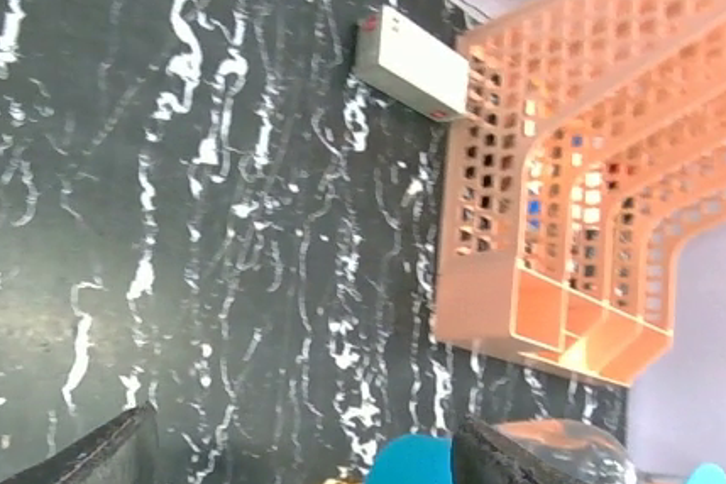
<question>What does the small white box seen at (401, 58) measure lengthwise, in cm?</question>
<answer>11.9</answer>
